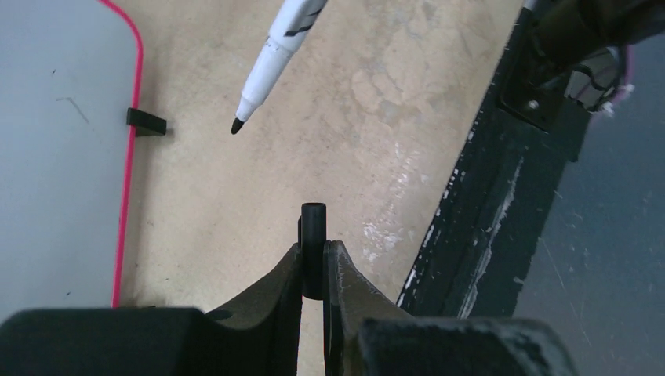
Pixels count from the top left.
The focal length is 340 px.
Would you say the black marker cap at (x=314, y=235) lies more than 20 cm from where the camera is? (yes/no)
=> No.
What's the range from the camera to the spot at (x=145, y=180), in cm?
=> 27.7 cm.
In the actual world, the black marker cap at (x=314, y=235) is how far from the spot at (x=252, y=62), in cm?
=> 22.6 cm.
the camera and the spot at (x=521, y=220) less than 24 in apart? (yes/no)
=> Yes.
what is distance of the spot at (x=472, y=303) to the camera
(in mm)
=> 319 mm.
